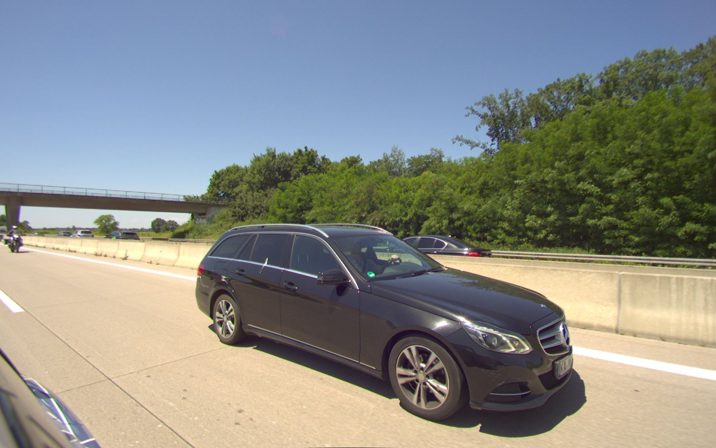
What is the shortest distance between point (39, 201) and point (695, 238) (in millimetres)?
70718

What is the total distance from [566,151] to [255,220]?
43.5 m

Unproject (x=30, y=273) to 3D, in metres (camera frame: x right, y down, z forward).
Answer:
(-10.90, 1.69, 12.60)

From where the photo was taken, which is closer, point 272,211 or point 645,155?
point 645,155

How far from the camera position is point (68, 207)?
5400 centimetres

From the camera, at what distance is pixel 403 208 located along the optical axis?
3499 cm

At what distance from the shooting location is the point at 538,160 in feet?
87.9

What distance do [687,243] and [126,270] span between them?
28.8 meters

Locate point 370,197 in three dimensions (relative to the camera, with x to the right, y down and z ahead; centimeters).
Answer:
(179, -246, 3767)

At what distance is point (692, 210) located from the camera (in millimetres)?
20641

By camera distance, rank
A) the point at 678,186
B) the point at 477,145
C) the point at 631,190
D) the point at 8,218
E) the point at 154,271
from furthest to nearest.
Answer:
the point at 477,145 > the point at 8,218 > the point at 631,190 > the point at 678,186 > the point at 154,271

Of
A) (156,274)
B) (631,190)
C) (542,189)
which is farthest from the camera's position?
(542,189)

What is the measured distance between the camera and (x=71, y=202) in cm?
5426

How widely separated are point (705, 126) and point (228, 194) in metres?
69.3

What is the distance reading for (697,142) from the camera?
2097cm

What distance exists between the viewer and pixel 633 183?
22.5 m

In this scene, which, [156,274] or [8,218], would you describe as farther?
[8,218]

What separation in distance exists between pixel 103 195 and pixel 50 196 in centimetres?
617

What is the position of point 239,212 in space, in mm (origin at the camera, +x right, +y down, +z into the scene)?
(-17476, -1457, 57709)

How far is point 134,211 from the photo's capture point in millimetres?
58984

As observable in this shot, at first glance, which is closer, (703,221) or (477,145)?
(703,221)

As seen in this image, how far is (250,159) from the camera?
6379 cm

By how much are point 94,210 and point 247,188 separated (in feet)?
75.4
